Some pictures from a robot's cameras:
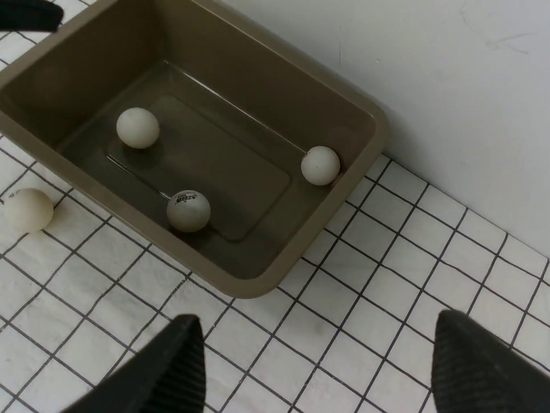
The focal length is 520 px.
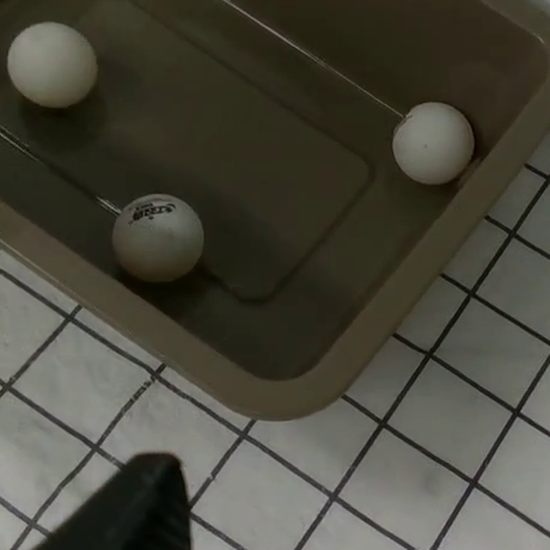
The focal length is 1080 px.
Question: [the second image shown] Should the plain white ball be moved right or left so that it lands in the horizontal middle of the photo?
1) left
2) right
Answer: 2)

